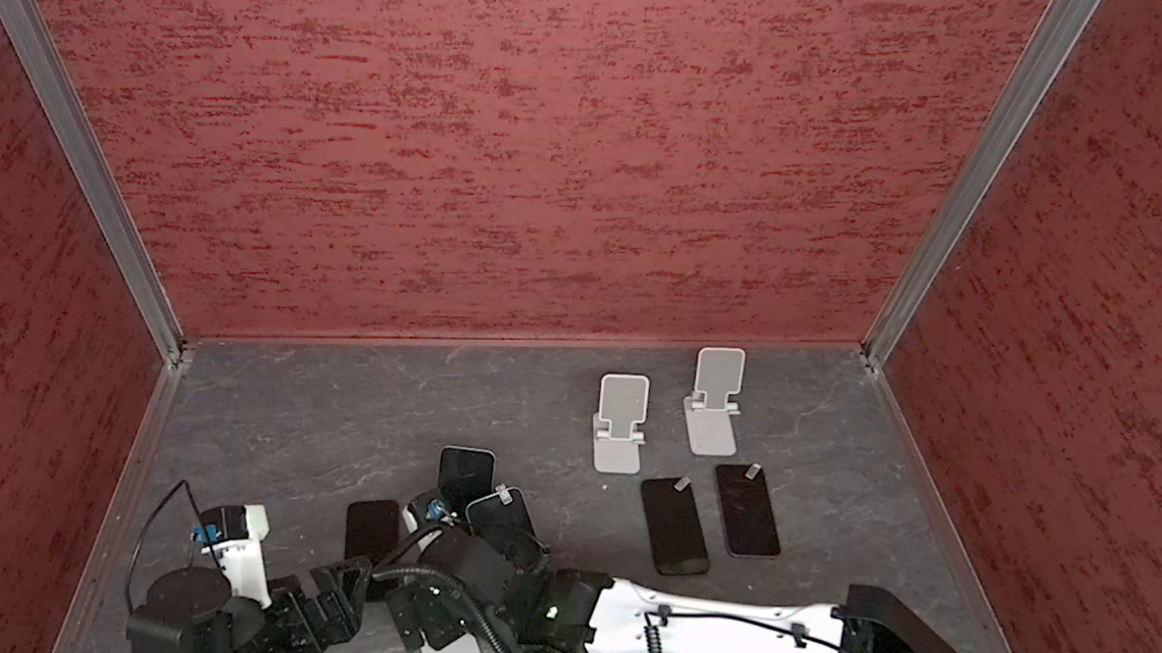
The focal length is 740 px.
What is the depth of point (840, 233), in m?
1.098
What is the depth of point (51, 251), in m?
0.942
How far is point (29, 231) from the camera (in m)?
0.891
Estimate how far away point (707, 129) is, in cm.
96.1
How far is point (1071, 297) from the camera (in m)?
0.865
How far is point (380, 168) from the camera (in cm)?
100.5
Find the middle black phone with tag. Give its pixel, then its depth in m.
(678, 538), 1.003 m
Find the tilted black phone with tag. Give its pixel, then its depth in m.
(500, 520), 0.869 m
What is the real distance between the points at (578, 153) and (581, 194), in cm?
6.4
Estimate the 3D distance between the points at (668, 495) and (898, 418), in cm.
46.1
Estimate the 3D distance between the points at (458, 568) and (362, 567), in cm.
13.6
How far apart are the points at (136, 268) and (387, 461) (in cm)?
48.5
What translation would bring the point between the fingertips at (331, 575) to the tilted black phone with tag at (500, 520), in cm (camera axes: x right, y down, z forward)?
16.8, -3.4, 14.2
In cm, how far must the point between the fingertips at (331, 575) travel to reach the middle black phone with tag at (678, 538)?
49.6
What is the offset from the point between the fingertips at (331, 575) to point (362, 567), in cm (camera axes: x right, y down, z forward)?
3.7, -1.5, -3.4
